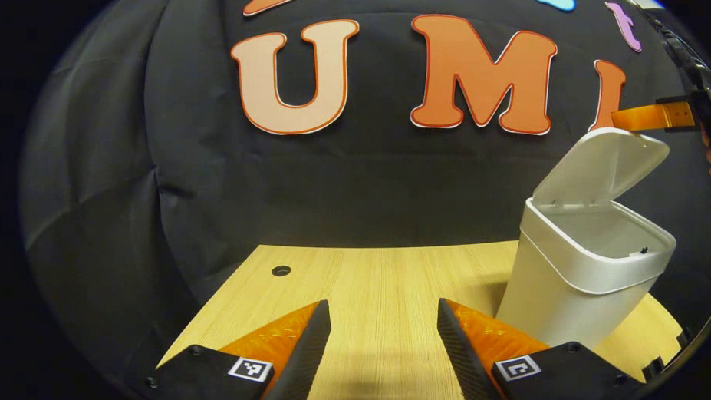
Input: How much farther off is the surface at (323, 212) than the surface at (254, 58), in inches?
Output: 8.1 in
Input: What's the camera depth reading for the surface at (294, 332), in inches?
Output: 4.1 in
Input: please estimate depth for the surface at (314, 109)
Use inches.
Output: 18.9 in
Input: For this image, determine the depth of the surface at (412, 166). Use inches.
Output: 21.5 in
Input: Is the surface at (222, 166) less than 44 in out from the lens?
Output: Yes
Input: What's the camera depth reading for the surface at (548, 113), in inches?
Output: 17.0 in
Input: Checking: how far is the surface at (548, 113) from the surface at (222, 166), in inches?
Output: 33.0 in
